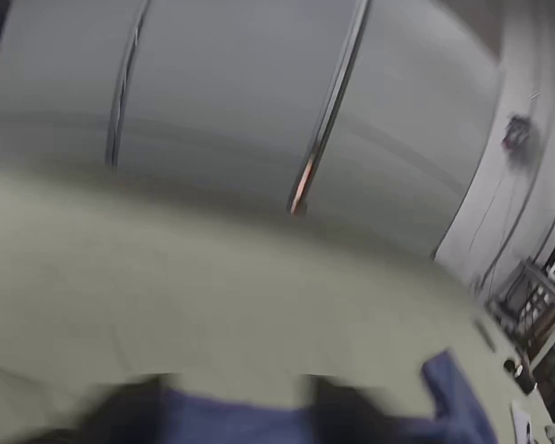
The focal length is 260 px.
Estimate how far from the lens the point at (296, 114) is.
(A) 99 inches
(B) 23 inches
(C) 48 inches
(C)
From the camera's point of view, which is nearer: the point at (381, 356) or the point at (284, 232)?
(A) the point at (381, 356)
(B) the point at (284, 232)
(A)
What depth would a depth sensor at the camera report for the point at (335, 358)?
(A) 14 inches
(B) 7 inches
(A)
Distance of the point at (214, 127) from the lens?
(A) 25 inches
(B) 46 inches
(B)
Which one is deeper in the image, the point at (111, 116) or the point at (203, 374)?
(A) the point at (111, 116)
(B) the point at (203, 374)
(A)
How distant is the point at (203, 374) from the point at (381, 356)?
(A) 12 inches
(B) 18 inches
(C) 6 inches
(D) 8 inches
(A)
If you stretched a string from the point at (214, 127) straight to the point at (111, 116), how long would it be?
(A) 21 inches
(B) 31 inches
(A)
